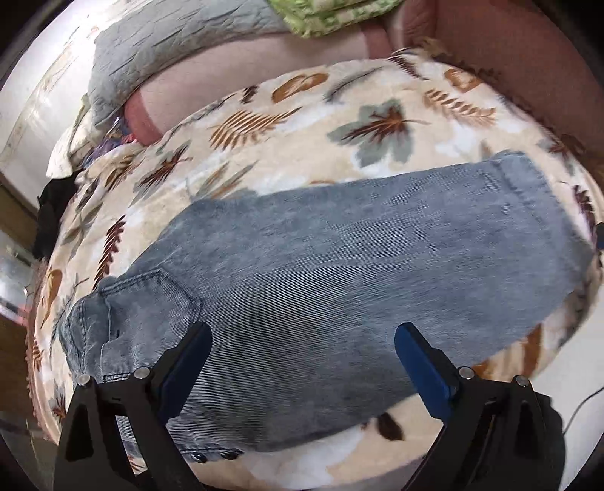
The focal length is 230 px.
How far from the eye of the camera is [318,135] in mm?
282

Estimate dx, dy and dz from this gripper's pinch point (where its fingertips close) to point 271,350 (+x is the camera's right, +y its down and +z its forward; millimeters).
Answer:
(-21, 30, 26)

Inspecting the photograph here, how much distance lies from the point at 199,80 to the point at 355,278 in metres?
0.62

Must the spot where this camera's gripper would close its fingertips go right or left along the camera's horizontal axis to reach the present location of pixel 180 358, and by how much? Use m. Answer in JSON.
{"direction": "left", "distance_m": 0.048}

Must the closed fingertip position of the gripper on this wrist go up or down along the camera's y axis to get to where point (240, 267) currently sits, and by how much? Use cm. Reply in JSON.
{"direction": "up", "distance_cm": 2.9}

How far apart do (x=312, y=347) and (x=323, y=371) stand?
1.9 centimetres

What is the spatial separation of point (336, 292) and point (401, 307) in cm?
4.8

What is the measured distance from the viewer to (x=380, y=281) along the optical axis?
15.9 centimetres

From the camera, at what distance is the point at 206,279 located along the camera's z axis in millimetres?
192

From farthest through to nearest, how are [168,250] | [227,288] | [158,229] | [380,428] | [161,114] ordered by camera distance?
[161,114] > [158,229] > [168,250] > [227,288] > [380,428]

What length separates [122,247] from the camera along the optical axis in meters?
0.28

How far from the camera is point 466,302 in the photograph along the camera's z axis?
13.4 centimetres

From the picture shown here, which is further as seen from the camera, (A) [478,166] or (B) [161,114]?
(B) [161,114]

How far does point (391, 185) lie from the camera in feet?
0.65

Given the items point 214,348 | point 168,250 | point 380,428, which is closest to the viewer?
point 380,428

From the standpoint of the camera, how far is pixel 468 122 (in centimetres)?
24.1

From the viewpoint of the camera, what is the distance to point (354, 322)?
0.15 m

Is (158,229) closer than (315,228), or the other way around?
(315,228)

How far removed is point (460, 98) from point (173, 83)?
2.189ft

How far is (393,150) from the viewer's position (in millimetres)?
239

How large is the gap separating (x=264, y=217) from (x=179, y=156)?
290 mm

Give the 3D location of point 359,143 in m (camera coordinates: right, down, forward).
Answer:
(0.074, -0.146, 0.258)

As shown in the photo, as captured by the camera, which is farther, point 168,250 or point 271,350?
point 168,250

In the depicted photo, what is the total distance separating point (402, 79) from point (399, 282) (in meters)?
0.44

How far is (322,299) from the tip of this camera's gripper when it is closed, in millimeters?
37

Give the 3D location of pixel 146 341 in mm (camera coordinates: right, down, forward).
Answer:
(-141, 74, 168)

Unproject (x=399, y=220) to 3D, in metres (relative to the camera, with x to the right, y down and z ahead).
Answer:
(0.083, -0.033, 0.180)
